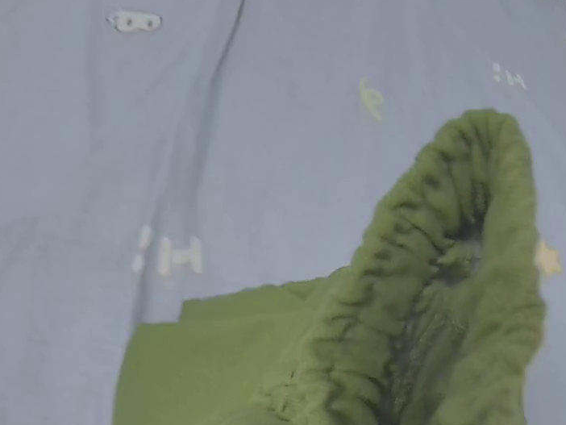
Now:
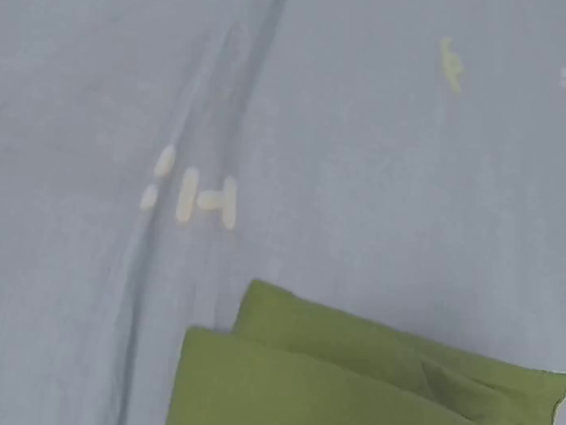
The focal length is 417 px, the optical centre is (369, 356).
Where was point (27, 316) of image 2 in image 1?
[70, 354]
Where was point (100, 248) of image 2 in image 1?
[112, 303]
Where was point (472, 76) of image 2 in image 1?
[392, 101]
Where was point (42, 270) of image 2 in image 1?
[76, 323]
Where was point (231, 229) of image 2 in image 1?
[200, 273]
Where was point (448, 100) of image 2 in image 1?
[371, 128]
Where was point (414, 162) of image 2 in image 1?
[343, 188]
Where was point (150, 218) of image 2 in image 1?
[142, 277]
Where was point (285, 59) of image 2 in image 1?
[223, 139]
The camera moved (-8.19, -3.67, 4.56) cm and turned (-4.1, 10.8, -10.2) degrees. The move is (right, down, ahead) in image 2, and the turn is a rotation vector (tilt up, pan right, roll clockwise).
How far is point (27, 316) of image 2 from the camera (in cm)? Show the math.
Same point in image 1: (70, 354)
Lens distortion: too large to triangulate
Estimated depth ≈ 14.4 cm
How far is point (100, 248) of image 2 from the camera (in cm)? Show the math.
Same point in image 1: (112, 303)
Lens distortion: too large to triangulate
Estimated depth ≈ 16.1 cm
